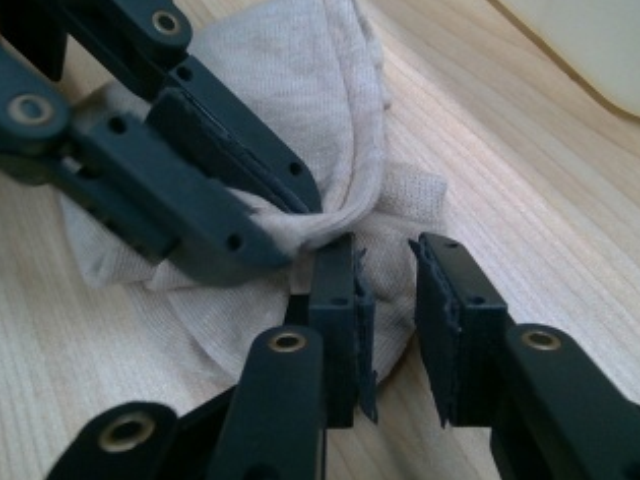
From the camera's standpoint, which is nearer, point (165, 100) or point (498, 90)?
point (165, 100)

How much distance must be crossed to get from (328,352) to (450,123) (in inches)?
3.96

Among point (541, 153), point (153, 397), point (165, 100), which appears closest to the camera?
point (165, 100)

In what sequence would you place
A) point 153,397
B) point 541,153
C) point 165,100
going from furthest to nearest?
point 541,153, point 153,397, point 165,100

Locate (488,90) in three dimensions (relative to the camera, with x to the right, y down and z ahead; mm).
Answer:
(56, -50, 144)

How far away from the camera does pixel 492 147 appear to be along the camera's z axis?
0.437 ft

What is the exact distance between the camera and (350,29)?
0.098 m

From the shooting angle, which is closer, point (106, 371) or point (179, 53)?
point (179, 53)

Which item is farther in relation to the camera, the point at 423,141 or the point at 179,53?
the point at 423,141

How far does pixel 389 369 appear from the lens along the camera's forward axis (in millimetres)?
98

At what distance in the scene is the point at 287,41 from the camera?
100 millimetres

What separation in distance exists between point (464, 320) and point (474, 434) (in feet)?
0.170

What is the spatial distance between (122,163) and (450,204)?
87mm

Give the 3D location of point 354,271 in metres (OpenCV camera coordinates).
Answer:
(0.006, 0.005, 0.076)

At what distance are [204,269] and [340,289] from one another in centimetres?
3.1

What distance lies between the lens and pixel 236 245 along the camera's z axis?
81 mm

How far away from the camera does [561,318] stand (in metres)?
0.109

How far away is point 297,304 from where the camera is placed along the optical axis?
7.9 cm

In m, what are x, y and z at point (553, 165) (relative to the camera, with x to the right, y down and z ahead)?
(0.071, -0.022, 0.129)

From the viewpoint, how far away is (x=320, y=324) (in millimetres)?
63

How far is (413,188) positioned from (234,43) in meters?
0.053

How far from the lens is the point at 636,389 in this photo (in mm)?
100

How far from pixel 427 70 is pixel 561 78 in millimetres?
45
